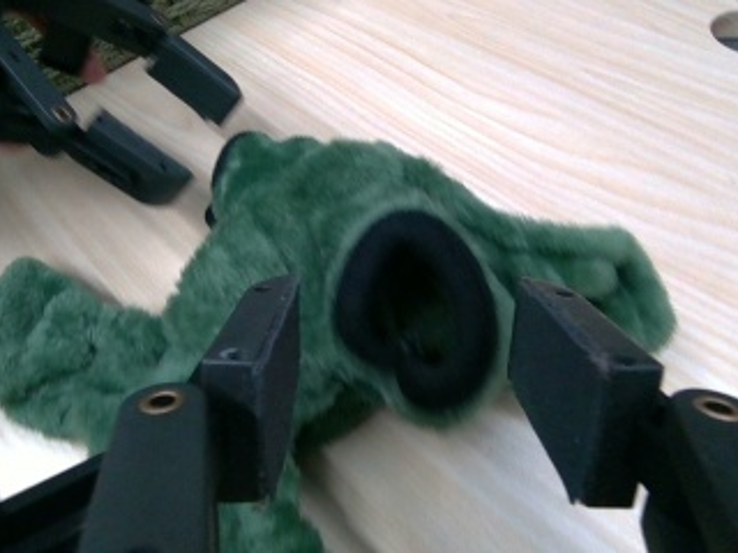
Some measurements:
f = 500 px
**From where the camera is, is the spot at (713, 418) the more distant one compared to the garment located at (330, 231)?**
no

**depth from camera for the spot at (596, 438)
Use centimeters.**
approx. 7.2 cm

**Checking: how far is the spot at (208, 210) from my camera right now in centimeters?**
approx. 24.8 cm

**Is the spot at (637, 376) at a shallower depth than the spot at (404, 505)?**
yes

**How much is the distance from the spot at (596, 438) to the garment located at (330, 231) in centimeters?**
approx. 11.7 cm

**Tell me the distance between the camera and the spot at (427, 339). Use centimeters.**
approx. 16.3 cm

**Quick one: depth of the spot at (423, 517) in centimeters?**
approx. 17.4 cm

